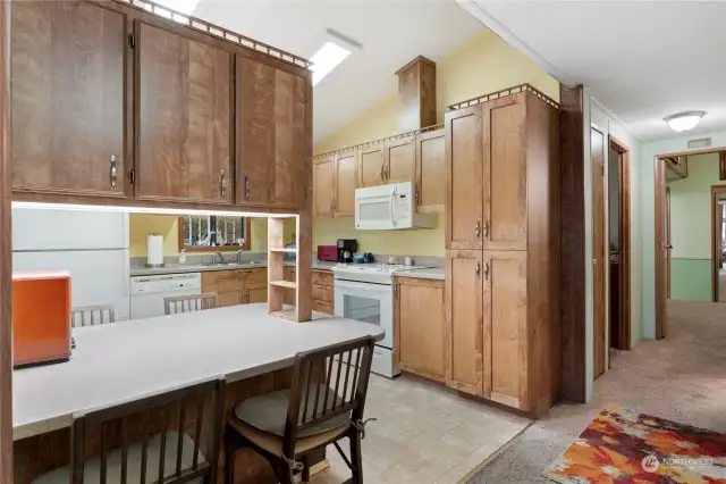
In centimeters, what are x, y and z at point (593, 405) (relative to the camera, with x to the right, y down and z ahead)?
(170, 120, 297)

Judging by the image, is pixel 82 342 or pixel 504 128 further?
pixel 504 128

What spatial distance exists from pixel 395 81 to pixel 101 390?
13.5ft

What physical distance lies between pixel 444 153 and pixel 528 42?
1.29 meters

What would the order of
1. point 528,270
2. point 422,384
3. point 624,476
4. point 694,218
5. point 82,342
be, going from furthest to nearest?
1. point 694,218
2. point 422,384
3. point 528,270
4. point 624,476
5. point 82,342

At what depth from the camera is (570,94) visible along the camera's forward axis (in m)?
3.05

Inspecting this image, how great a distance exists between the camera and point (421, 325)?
3.44 m

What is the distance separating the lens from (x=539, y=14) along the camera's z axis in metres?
2.06

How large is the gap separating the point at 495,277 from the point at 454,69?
7.71 ft

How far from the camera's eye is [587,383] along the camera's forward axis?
300 cm

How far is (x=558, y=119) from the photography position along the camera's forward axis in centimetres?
308

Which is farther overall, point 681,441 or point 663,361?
point 663,361

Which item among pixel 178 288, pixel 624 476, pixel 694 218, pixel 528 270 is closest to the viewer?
pixel 624 476

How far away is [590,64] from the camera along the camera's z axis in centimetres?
264

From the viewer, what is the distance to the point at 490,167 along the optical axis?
2869 mm

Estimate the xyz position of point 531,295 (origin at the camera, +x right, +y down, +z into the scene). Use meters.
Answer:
(1.14, 0.37, 2.74)

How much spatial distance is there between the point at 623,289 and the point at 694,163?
481 cm

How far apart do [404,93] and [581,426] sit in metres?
3.28

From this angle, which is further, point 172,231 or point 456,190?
point 172,231

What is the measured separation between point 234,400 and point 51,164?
1.10 m

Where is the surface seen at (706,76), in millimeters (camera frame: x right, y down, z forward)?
(2360, -1135, 2771)

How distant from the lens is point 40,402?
41.9 inches

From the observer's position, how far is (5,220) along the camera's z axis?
621mm
